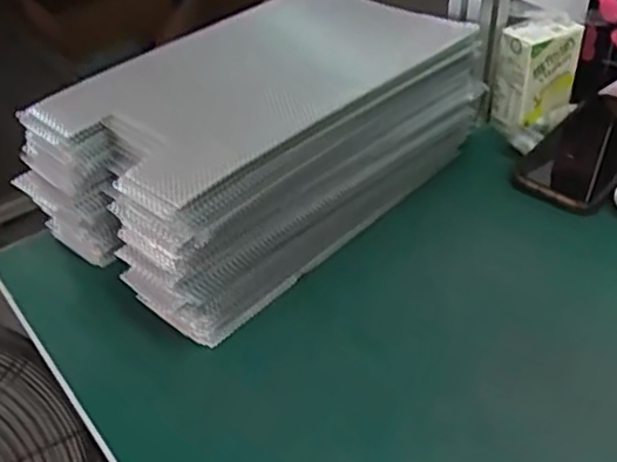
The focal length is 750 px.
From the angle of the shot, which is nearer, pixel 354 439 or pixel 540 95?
pixel 354 439

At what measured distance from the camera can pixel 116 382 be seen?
55.1 cm

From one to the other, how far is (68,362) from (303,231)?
211mm

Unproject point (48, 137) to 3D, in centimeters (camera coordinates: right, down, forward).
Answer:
(-20.6, -7.4, 58.8)

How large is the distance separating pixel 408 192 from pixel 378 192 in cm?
4.8

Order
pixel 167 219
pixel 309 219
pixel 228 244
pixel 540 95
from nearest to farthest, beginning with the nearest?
pixel 167 219 → pixel 228 244 → pixel 309 219 → pixel 540 95

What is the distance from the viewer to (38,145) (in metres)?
0.597

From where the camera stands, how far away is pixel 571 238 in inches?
25.20

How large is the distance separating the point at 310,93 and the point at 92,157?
26.7 cm

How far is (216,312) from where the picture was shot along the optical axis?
55.2 centimetres

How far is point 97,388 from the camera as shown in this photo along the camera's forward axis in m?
0.553

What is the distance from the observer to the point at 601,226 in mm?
651

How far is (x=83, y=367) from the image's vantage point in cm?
57.1

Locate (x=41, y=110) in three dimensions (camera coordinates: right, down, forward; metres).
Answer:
(-0.218, -0.098, 0.606)

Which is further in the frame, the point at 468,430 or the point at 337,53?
the point at 337,53

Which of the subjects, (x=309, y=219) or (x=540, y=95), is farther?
(x=540, y=95)

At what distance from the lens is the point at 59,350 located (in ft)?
1.935

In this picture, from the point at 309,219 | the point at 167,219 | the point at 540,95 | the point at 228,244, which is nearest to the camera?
the point at 167,219

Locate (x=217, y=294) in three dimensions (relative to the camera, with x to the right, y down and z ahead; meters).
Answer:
(-0.067, 0.047, 0.547)

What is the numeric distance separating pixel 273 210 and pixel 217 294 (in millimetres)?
76

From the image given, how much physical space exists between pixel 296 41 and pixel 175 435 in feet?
1.415

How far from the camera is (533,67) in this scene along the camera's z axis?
27.55 inches

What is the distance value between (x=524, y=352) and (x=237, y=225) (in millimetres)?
234
